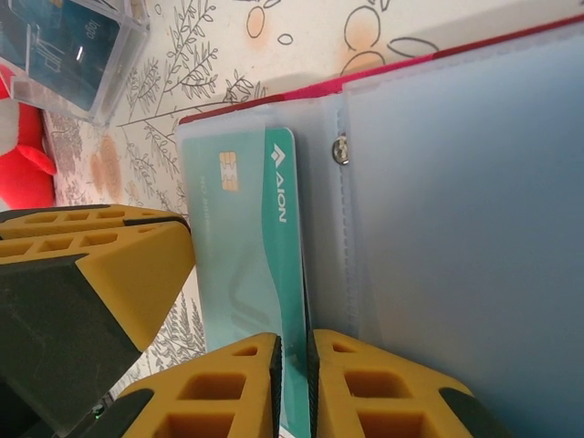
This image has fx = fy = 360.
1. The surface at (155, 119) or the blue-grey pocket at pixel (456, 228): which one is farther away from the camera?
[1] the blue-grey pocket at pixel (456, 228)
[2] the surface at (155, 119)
[2]
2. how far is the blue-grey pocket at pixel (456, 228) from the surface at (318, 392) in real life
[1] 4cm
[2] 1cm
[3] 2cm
[1]
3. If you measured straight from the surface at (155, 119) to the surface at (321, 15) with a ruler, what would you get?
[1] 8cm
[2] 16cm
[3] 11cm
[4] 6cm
[3]
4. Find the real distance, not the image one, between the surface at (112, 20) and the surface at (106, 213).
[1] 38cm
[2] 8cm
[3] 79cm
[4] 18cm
[2]
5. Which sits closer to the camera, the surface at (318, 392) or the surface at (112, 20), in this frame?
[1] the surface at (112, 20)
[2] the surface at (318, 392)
[2]
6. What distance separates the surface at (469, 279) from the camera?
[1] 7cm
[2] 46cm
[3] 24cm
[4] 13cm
[1]
